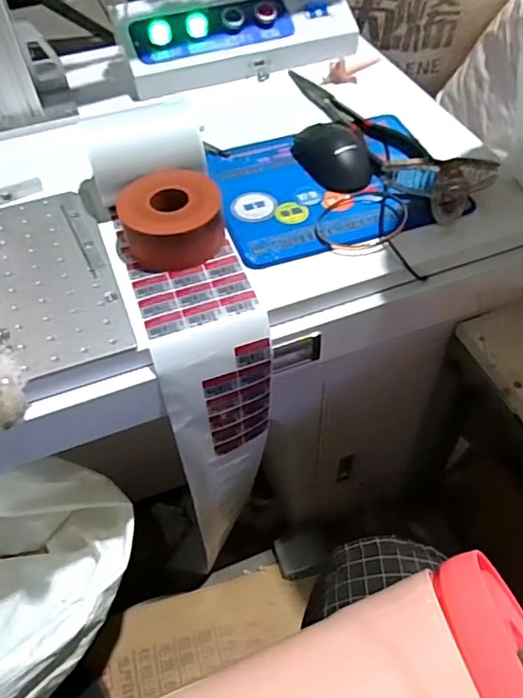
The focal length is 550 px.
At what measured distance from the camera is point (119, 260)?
0.557 metres

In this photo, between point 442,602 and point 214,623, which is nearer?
point 442,602

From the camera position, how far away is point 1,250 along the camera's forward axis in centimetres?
56.1

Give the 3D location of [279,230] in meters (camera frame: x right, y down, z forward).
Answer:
(0.019, -0.120, 0.576)

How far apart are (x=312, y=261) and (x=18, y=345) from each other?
0.915 ft

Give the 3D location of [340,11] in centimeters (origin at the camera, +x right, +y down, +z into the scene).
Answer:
(11.0, -46.3, 80.3)

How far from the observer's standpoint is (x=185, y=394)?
0.513 m

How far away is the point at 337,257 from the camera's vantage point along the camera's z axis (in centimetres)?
54.7

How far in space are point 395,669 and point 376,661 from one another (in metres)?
0.010

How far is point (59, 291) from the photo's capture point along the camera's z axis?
52.7 cm

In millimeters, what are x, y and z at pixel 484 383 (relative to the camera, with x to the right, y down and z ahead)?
(255, 40, 621)

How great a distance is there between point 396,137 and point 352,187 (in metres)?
0.109

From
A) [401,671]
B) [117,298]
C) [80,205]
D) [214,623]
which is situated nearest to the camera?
[401,671]

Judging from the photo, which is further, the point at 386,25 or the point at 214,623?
the point at 386,25

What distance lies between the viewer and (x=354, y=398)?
67.8 centimetres

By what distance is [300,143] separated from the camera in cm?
65.3

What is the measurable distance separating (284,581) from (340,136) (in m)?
0.656

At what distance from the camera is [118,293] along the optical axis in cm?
52.3

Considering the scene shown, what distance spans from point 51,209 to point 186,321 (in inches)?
8.42

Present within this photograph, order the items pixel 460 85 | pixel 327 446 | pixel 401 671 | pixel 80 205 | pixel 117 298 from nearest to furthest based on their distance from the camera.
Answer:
pixel 401 671 → pixel 117 298 → pixel 80 205 → pixel 327 446 → pixel 460 85

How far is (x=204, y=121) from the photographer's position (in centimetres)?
70.6

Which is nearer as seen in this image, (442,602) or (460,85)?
(442,602)

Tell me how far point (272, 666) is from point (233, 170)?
52.2cm
